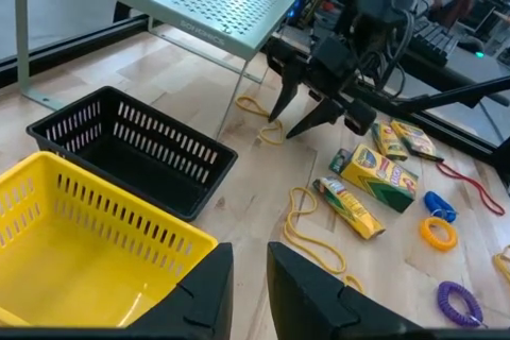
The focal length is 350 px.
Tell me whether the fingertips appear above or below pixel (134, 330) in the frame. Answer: Above
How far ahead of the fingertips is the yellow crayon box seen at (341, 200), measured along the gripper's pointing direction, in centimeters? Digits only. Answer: 28.4
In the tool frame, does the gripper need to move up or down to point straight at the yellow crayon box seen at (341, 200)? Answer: down
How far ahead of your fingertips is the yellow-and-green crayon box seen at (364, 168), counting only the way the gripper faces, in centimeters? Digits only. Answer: 35.1
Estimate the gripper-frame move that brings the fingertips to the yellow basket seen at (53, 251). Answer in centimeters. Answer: left 13.8 / down 7.4 / forward 13.3
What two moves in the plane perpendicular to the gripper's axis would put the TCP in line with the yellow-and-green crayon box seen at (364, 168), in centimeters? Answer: right 18.3 / down 6.9
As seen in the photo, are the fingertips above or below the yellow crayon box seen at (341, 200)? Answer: Below
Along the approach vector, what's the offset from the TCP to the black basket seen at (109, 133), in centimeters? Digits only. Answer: 26.5
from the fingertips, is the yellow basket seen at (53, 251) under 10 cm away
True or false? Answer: False
